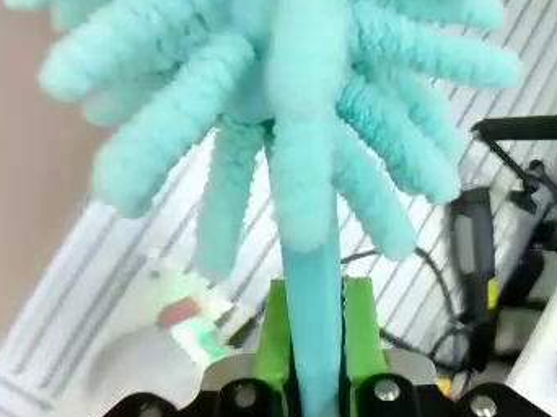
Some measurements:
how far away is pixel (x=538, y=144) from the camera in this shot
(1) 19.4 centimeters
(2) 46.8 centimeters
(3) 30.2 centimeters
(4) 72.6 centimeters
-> 4
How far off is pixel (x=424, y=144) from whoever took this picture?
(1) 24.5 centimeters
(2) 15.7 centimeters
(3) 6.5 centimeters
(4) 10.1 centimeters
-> 4
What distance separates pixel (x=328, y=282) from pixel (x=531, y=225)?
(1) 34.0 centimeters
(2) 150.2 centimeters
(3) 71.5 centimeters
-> 3
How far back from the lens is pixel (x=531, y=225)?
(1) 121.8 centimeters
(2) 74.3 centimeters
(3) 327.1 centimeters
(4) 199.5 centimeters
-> 2
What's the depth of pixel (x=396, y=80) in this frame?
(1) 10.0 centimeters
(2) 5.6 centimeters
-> 1
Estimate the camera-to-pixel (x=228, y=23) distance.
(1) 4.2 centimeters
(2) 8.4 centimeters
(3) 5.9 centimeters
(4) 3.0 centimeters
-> 2
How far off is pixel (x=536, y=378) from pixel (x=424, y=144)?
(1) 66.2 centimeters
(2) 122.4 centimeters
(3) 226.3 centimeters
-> 1
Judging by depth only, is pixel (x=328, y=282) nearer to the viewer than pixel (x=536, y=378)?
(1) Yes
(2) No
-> 1
